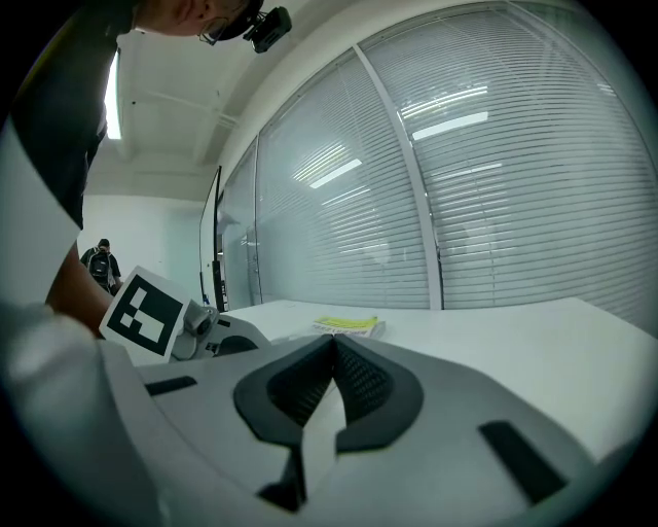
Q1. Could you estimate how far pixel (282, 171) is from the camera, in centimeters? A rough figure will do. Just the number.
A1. 87

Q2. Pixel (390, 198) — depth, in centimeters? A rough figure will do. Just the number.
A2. 49

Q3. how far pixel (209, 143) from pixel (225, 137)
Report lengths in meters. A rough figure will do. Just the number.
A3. 0.30

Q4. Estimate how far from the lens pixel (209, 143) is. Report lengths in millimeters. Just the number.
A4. 1791

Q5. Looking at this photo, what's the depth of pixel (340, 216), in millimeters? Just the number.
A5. 616

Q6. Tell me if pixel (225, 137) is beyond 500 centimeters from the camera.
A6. no

